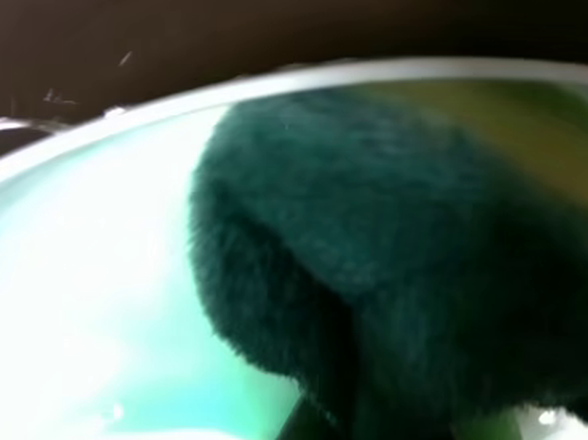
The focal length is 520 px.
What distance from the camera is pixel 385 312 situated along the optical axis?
0.264 feet

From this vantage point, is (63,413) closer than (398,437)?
No

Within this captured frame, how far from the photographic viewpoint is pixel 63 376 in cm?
11.9

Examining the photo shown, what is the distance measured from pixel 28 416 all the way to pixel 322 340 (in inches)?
3.08

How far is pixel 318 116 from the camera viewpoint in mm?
79

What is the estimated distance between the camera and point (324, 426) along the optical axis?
74 millimetres

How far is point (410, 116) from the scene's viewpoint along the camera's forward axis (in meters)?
0.077

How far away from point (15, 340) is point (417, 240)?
84 millimetres

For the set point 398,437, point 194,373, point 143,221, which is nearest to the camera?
point 398,437

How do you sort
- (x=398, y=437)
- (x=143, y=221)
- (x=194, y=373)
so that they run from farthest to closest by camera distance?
1. (x=194, y=373)
2. (x=143, y=221)
3. (x=398, y=437)

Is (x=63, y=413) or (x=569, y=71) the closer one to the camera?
(x=569, y=71)

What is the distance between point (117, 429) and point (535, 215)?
0.103 meters

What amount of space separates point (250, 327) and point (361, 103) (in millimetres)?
41

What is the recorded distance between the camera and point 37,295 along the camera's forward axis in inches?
4.20

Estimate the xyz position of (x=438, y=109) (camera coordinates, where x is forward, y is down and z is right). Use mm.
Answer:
(77, -17, 22)

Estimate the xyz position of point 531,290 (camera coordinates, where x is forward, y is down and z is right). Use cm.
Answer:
(7.8, 1.1, 3.8)

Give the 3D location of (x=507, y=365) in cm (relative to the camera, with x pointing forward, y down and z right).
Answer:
(7.8, 2.3, 3.3)

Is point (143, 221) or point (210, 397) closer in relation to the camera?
point (143, 221)

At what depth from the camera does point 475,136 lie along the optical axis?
76mm

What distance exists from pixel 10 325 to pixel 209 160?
5.7cm

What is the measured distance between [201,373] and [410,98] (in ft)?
0.247

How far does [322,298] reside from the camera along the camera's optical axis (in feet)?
0.278

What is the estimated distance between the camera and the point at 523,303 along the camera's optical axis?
3.10 inches
